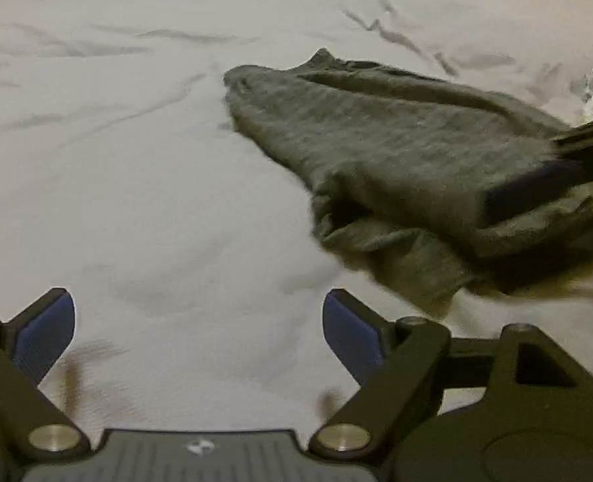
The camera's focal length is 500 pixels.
Relative to the camera, the surface at [289, 261] sits at a depth of 259 millimetres.
Judging by eye, the surface at [107, 271] is 240 millimetres from the camera.
distance from the surface at [152, 391] to the surface at [107, 271] is roughly 81 millimetres
Seen from the camera, of the surface at [165, 68] and the surface at [13, 285] the further one is the surface at [165, 68].
Judging by eye, the surface at [232, 17] is 798 millimetres from the camera.
